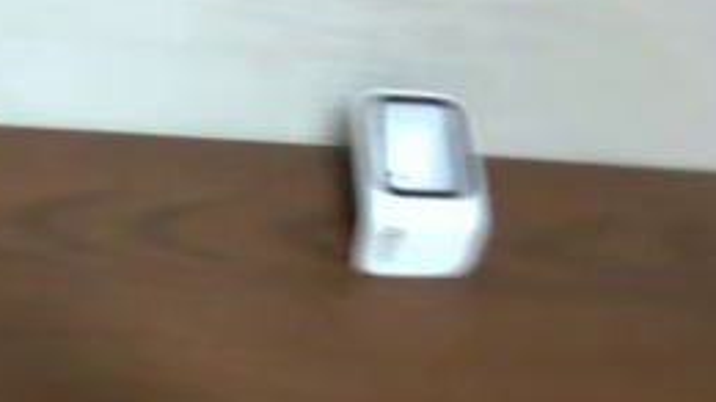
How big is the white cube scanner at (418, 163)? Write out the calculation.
Physical span ≈ 13.6 cm
Opposite edges: (415, 93), (423, 277)
Span in the image = √((423 - 415)² + (277 - 93)²) = 184 px
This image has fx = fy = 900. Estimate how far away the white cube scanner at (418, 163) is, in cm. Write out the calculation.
Depth = focal length × physical span / span in the image = 900 × 13.6 / 184 = 66.5 cm
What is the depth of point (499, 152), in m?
0.763
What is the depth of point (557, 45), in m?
0.682
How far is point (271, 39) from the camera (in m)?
0.657
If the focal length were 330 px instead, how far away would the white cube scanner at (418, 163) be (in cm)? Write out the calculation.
Depth = focal length × physical span / span in the image = 330 × 13.6 / 184 = 24.4 cm
